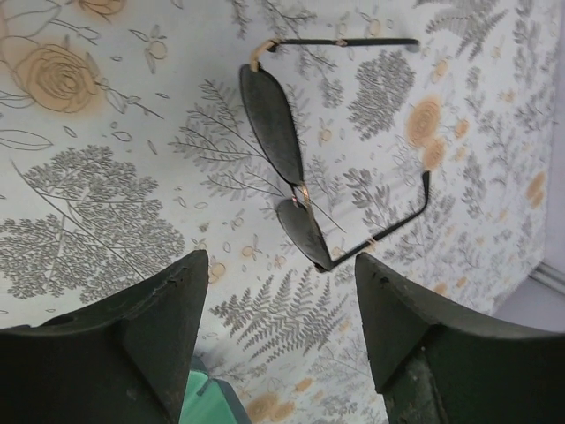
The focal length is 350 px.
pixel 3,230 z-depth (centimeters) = 15.9
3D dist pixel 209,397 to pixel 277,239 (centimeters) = 12.8
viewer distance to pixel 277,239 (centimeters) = 25.5
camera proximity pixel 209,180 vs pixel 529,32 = pixel 209,180
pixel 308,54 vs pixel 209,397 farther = pixel 209,397
